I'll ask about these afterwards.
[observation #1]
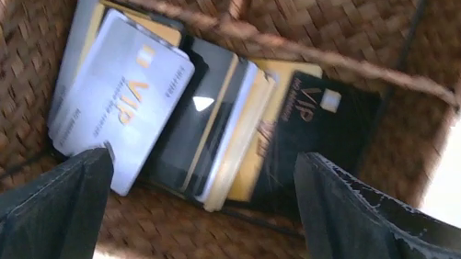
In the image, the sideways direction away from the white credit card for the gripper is right.
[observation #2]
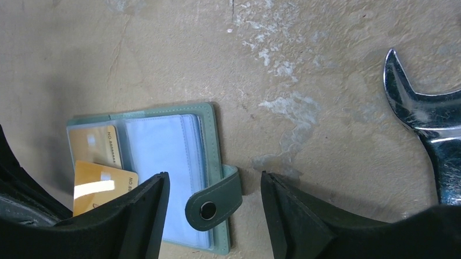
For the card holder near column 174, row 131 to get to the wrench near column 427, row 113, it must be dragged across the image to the right.
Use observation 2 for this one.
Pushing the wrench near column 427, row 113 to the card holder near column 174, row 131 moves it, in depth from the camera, farther
